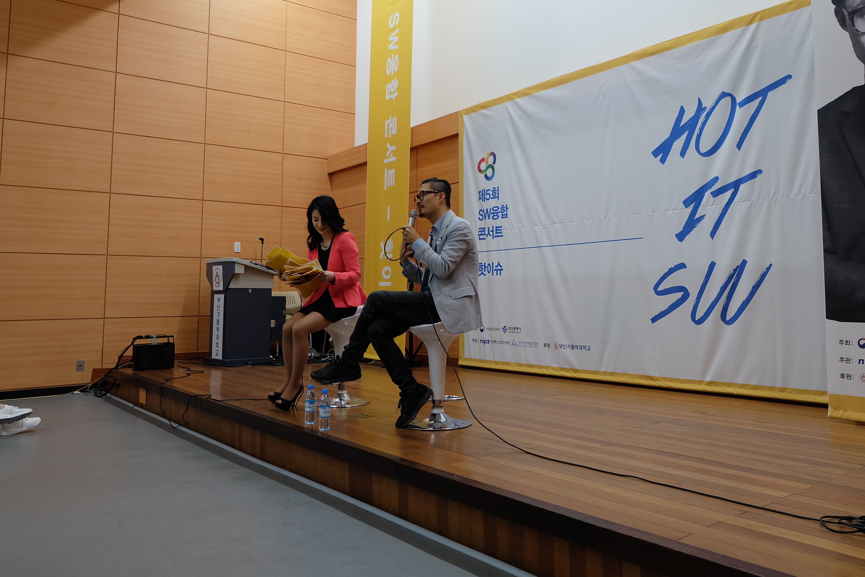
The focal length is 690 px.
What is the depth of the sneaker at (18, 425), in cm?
518.3
